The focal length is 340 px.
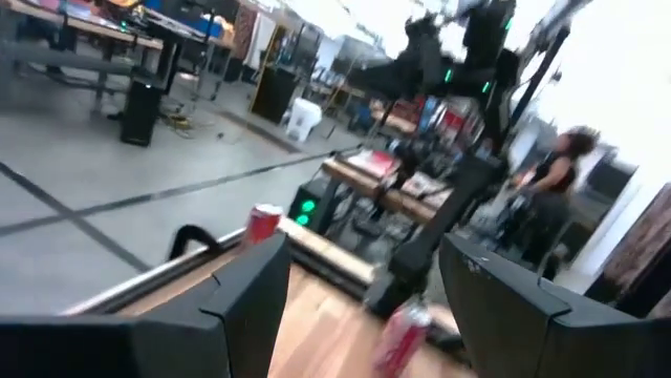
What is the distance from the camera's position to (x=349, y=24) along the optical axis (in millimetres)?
5281

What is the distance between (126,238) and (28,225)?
441 mm

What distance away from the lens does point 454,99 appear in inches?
19.05

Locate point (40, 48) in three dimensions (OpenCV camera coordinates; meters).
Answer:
(-2.383, -1.145, 2.699)

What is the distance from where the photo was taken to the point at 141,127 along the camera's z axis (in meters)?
3.080

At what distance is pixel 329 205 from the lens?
78.30 inches

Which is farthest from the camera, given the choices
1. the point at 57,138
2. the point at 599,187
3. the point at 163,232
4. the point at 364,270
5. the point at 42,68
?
the point at 599,187

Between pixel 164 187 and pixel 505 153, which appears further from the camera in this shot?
pixel 164 187

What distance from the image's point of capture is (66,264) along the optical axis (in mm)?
1615

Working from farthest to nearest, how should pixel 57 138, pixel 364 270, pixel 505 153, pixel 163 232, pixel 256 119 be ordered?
pixel 256 119 → pixel 57 138 → pixel 163 232 → pixel 364 270 → pixel 505 153

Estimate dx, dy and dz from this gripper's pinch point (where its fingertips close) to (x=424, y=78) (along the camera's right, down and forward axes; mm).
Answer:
(94, -156, 300)

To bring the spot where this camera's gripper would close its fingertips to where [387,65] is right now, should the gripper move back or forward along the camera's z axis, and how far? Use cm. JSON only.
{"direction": "forward", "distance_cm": 34.2}

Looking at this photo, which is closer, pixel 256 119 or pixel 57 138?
pixel 57 138

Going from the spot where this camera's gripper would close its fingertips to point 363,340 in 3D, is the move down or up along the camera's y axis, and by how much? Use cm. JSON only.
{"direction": "down", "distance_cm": 27.2}

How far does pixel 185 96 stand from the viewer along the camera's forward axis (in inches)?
193.56

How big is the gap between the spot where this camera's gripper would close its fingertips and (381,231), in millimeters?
2743

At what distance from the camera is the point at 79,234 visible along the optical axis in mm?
1817

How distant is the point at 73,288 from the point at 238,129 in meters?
3.549

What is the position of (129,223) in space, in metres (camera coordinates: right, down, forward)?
(-1.287, 0.193, 2.087)

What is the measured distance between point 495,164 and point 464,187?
75 mm

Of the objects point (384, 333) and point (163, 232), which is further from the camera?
point (163, 232)

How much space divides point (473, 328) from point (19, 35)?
3.845 meters

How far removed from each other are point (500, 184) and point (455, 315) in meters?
0.690

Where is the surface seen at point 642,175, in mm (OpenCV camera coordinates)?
(3695, -193, 4076)

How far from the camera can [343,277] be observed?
0.812m

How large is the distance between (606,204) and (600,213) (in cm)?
14.7

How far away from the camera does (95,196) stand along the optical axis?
217.2 centimetres
